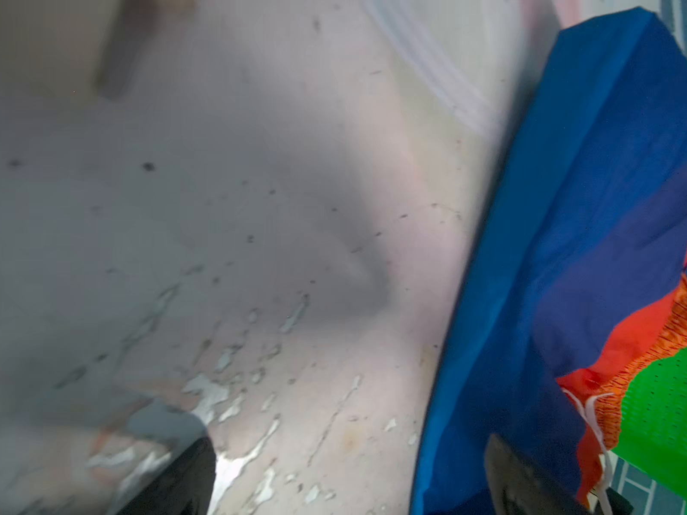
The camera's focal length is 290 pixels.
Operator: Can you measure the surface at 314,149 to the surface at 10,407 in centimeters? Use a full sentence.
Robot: From the surface at 314,149 to the surface at 10,407 it is 11 centimetres.
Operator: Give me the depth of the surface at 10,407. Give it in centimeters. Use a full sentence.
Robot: The surface at 10,407 lies at roughly 7 centimetres from the camera.
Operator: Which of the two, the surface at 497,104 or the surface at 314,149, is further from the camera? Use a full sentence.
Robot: Checking the surface at 497,104 against the surface at 314,149, the farther from the camera turns out to be the surface at 497,104.
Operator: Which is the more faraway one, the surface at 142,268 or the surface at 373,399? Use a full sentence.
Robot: Measured from the camera, the farther of the surface at 142,268 and the surface at 373,399 is the surface at 373,399.
